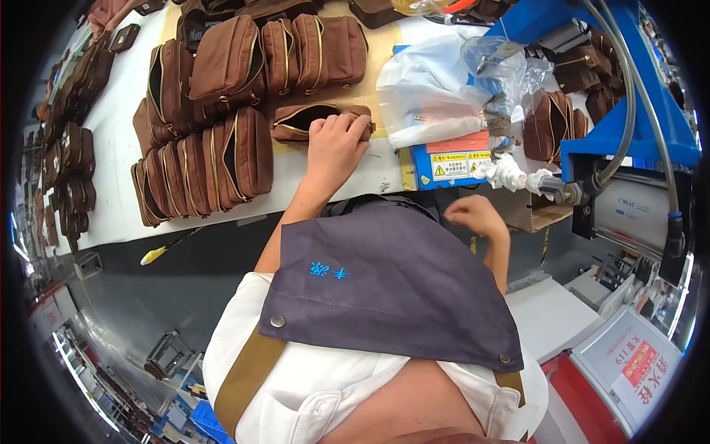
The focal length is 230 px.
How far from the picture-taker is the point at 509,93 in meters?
0.407

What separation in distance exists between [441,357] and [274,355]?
0.134m

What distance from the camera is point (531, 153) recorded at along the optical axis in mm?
467

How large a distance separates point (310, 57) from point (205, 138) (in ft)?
0.880

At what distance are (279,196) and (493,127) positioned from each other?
0.472 metres

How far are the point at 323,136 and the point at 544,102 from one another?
1.705 feet

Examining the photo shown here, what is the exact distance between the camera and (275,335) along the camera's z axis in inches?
5.98

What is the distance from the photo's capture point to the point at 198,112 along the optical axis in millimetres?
355

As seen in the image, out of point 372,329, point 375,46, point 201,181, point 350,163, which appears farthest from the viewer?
point 375,46

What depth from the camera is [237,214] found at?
518mm

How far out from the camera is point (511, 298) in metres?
1.232

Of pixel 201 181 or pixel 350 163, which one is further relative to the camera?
pixel 201 181

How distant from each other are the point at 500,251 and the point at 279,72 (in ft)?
1.762

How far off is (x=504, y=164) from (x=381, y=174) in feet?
0.920

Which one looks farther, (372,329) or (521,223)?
(521,223)

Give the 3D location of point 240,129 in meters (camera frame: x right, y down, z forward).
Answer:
(-0.232, -0.165, 0.374)

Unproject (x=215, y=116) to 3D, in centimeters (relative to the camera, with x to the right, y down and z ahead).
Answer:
(-31.2, -21.0, 38.3)

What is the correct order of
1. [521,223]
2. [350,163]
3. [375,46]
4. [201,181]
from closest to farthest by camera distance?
[350,163]
[201,181]
[375,46]
[521,223]

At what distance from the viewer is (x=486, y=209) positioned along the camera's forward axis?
0.387 m

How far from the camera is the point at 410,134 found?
1.414ft

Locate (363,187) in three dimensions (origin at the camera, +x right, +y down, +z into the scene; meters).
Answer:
(0.007, -0.063, 0.524)

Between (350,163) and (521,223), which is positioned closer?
(350,163)

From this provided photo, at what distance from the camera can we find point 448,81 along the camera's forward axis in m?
0.388
